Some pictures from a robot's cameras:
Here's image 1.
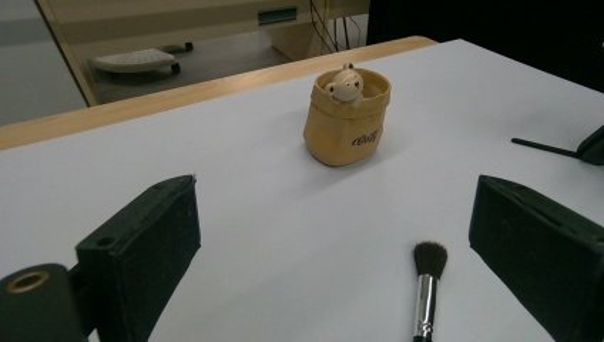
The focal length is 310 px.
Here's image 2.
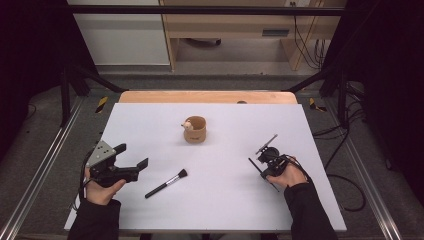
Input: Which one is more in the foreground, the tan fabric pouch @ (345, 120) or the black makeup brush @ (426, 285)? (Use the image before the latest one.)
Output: I'd say the black makeup brush.
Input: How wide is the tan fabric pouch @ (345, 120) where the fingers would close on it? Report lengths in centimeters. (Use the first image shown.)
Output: Around 7.6 cm across.
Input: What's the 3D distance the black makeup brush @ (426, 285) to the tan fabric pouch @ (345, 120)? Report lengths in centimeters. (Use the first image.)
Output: ~15.4 cm
